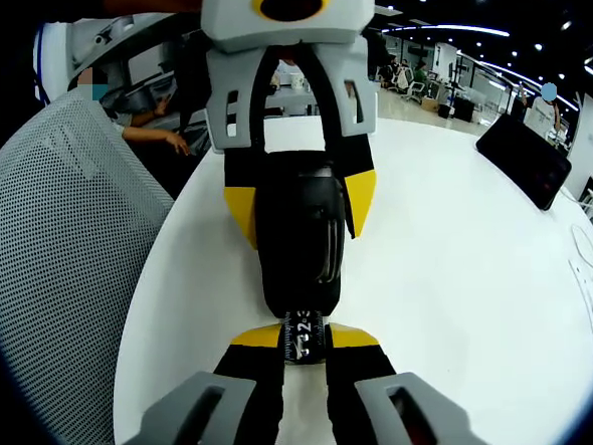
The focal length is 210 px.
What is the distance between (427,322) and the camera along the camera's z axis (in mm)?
119

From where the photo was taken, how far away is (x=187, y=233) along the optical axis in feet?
0.626

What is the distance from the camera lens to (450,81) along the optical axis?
9.835 feet

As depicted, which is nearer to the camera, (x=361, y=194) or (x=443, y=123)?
(x=361, y=194)

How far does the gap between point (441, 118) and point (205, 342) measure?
14.764 feet

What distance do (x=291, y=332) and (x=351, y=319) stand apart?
0.150ft

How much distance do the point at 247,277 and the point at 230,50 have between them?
0.152 meters

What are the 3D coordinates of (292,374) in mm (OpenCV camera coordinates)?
(-2, 91, 104)

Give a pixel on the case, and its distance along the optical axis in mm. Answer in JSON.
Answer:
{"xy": [301, 230], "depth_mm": 95}

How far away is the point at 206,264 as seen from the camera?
0.539ft

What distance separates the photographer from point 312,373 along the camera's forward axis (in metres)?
0.104

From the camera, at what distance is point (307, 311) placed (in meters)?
0.114

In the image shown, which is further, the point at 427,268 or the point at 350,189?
the point at 427,268

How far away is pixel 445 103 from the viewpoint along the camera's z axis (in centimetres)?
311.4

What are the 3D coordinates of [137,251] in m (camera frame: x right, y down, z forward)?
(-0.171, 0.031, 0.182)

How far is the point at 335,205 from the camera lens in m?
0.096

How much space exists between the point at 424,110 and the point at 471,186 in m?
4.259

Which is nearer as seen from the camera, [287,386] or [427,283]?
[287,386]
